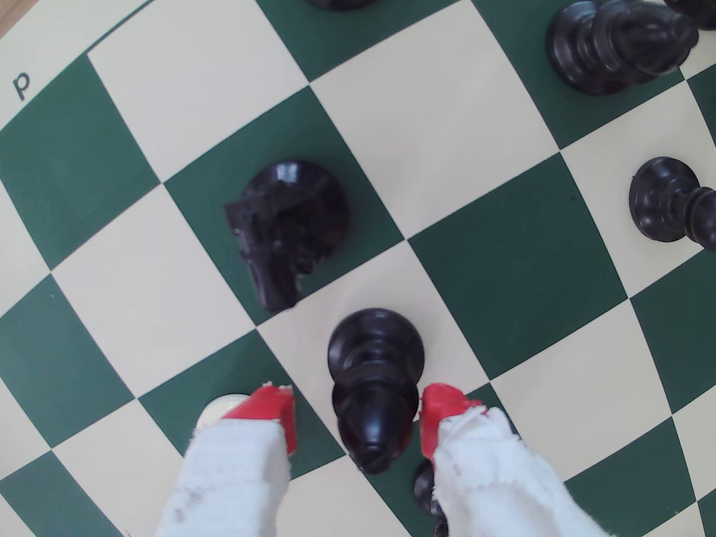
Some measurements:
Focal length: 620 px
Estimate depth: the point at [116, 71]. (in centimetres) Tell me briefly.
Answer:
Relative to the camera, the point at [116, 71] sits at a depth of 12 centimetres.
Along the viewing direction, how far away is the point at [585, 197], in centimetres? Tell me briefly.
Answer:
From the lens, the point at [585, 197] is about 12 centimetres away.
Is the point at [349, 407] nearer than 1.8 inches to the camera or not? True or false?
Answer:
False
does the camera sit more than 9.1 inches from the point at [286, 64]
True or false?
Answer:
False
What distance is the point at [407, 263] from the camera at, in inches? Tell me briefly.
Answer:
From the viewpoint of this photo, the point at [407, 263] is 5 inches away.
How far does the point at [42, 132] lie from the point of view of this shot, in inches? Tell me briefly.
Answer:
From the lens, the point at [42, 132] is about 5 inches away.
